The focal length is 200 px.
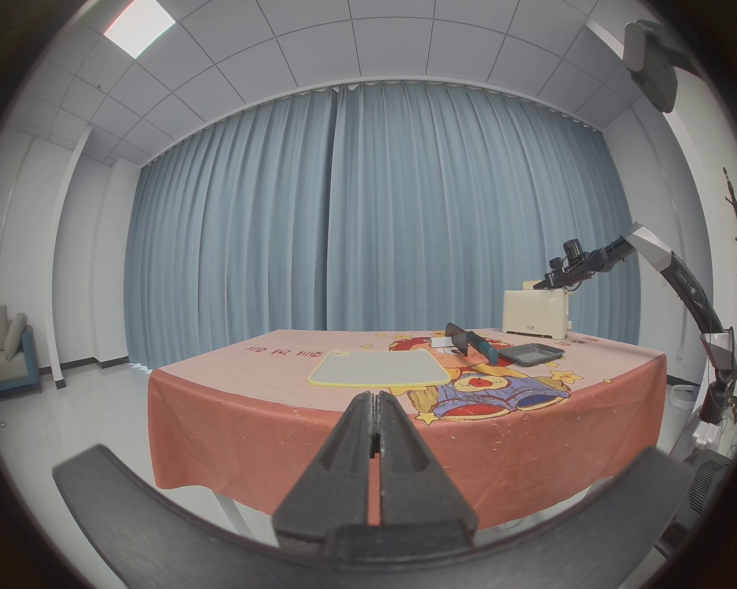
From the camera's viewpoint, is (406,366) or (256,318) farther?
(256,318)

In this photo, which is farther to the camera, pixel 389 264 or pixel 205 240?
pixel 205 240

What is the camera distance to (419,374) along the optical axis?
13.84 inches

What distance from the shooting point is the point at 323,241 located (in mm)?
1318

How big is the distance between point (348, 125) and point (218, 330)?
1975 mm

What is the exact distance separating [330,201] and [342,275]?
517 mm

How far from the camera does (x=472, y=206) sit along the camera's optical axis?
48.42 inches

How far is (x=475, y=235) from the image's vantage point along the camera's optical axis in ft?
4.039

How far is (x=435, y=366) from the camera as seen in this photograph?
1.259ft

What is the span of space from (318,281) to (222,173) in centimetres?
143.6

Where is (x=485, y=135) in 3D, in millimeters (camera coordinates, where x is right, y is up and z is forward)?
(938, 1262, 1197)

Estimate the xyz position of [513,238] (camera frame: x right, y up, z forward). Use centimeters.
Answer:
(102.8, 38.5, 120.9)

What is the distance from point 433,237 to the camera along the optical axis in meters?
1.265

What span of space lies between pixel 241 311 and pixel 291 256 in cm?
60.4

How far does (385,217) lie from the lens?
1.287m

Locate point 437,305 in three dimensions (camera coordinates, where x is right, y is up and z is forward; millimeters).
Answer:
(448, -80, 1256)

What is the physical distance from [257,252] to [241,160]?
35.82 inches

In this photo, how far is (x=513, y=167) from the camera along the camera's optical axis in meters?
1.186

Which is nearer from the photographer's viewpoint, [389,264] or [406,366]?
[406,366]

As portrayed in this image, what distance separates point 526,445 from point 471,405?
103mm

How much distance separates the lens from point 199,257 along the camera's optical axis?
1.418m
